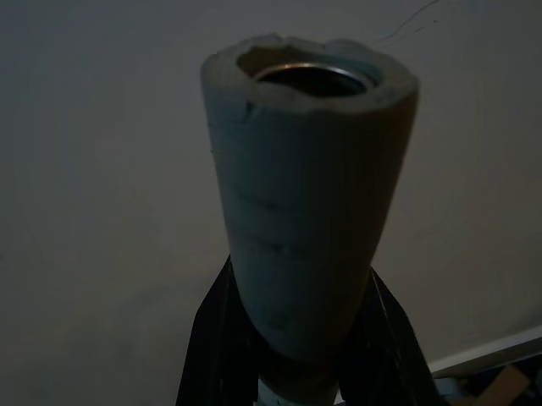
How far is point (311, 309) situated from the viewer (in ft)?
0.20

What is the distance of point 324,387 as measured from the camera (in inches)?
3.15

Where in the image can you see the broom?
(305,211)

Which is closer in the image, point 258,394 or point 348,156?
point 348,156

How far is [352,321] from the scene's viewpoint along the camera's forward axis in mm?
70

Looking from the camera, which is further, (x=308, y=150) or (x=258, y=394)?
(x=258, y=394)

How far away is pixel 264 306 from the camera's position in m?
0.06

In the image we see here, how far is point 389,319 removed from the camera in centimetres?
7.0

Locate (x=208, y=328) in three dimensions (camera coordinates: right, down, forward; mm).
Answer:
(-12, 24, 66)

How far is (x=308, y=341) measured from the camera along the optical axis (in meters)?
0.07

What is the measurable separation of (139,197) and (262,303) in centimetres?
21.1

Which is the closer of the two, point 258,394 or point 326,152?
point 326,152

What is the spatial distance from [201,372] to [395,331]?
0.04 m

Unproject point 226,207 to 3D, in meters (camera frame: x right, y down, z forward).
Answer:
(-0.008, 0.001, 0.060)

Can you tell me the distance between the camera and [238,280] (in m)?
0.07

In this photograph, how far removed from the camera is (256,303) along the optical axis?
6.5 centimetres

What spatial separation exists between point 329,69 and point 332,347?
0.180 ft
